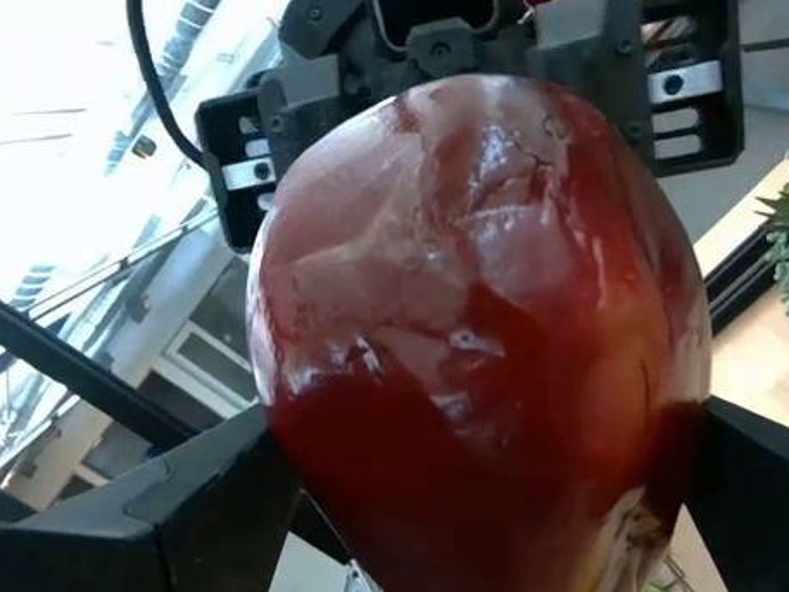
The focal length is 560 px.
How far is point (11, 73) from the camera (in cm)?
287.0
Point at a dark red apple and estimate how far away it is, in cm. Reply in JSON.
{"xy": [482, 327], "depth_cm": 6.5}
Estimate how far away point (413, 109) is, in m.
0.077
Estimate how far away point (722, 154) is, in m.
0.182
